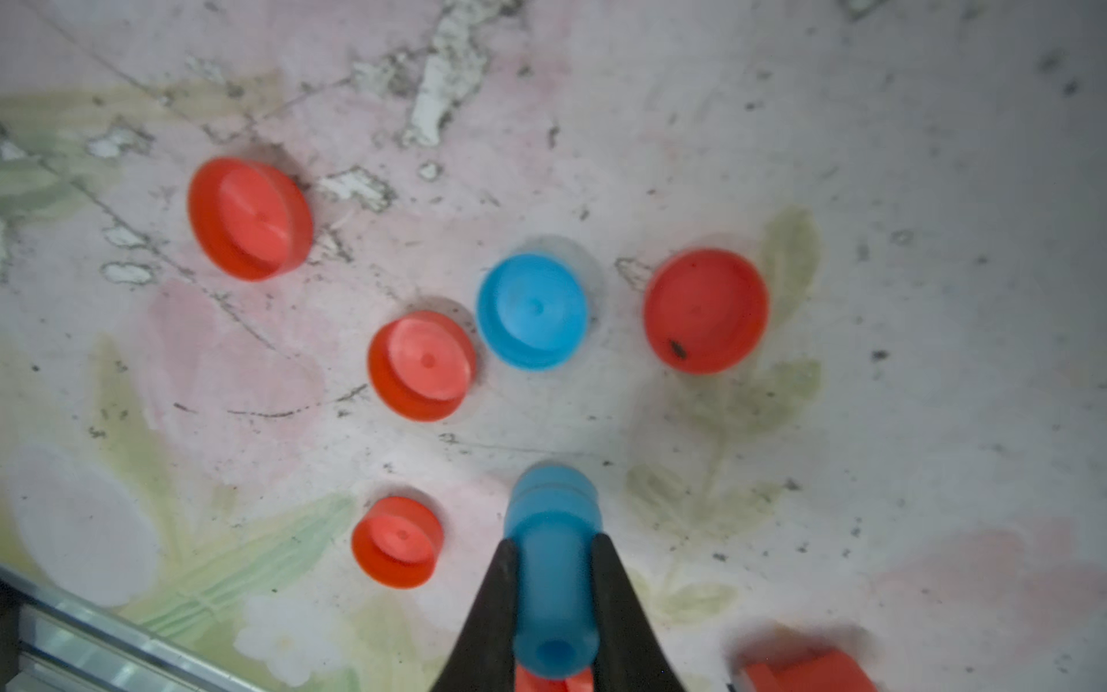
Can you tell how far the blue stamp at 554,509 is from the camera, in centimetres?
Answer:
9.3 cm
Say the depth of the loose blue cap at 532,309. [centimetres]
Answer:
9.5 cm
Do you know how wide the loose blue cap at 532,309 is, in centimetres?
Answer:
2.6 cm
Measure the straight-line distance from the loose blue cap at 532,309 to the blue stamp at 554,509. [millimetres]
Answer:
45 mm
